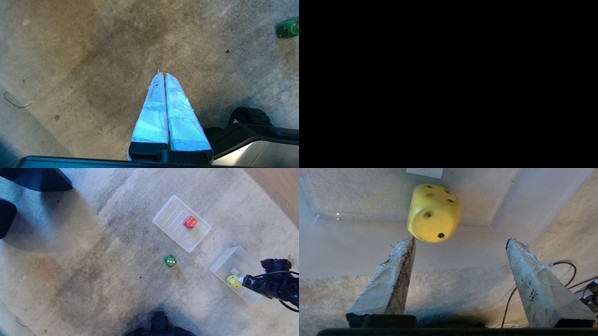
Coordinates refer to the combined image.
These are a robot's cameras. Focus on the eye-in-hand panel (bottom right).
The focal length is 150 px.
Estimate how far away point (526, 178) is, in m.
0.19
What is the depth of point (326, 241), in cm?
19.0
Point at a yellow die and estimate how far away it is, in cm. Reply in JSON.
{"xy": [434, 212], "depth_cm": 14.3}
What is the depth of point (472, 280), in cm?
37.0
